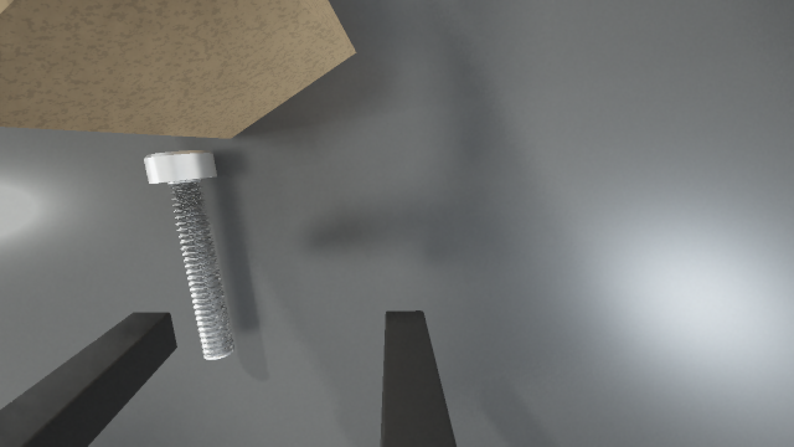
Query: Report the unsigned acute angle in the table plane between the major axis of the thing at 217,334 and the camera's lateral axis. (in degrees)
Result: 84 deg
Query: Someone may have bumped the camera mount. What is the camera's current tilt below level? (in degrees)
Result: 75 deg
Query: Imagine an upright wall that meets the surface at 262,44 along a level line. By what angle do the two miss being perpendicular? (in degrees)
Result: 90 deg
